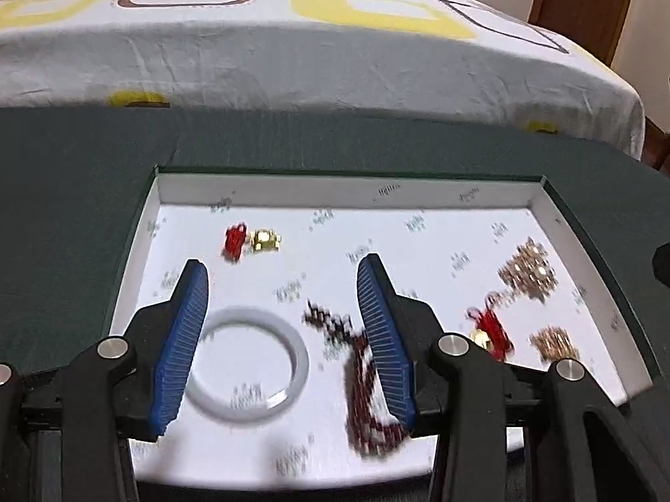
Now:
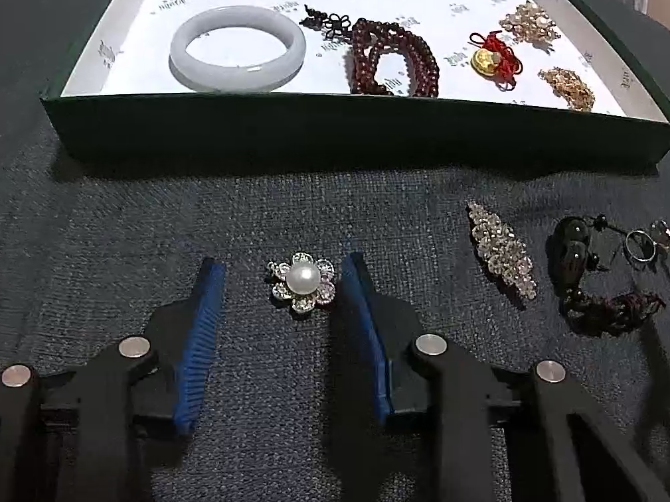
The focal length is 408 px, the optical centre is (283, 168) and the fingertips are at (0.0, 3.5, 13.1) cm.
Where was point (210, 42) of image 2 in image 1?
[215, 351]
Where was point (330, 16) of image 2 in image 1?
[332, 316]
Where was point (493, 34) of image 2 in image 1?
[491, 307]
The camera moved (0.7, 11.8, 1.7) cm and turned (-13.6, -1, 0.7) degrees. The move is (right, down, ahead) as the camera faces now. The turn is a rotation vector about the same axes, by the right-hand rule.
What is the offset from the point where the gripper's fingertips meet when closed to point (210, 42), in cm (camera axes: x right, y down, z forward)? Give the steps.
In image 1: (215, 351)
Lens distortion: too large to triangulate
Depth by eye ≈ 21.2 cm
Right of the camera ≈ -4.0 cm
Down from the camera ≈ -6.9 cm
Offset = (right, down, depth) − fingertips = (-4.0, -6.9, 21.2) − (0.0, 3.5, 13.1) = (-4.0, -10.4, 8.1) cm
Between the fingers? no
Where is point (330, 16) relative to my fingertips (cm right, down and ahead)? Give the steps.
In image 1: (332, 316)
Lens distortion: too large to triangulate
Depth by eye ≈ 22.1 cm
Right of the camera ≈ 2.7 cm
Down from the camera ≈ -8.7 cm
Offset = (right, down, depth) − fingertips = (2.7, -8.7, 22.1) − (0.0, 3.5, 13.1) = (2.7, -12.2, 9.0) cm
Between the fingers? no
